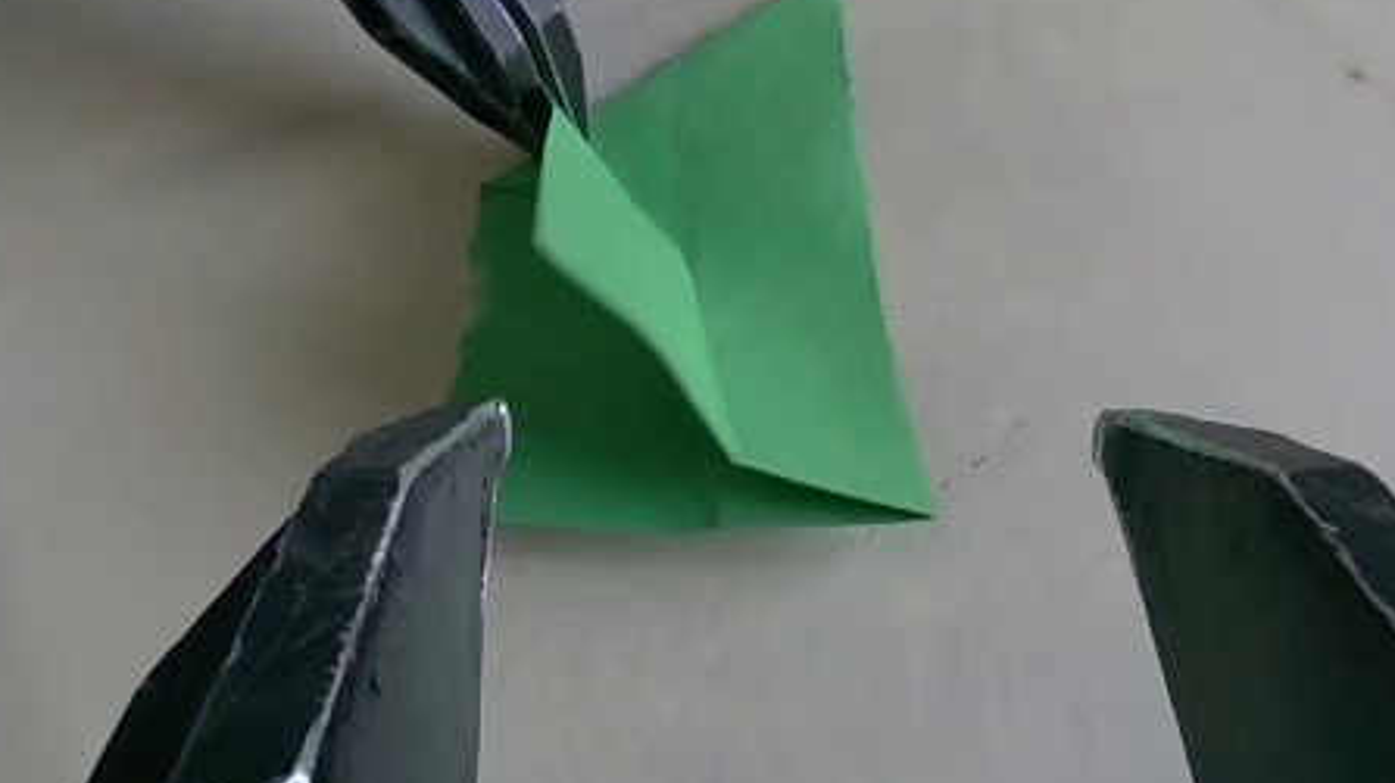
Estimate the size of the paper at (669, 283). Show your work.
True size: about 6.8 cm
Edge pixels: (477, 319), (873, 246)
Size in pixels = sqrt((873 - 477)^2 + (319 - 246)^2) = 403 px
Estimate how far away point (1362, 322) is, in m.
0.212
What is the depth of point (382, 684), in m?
0.068
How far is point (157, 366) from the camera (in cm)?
18.5
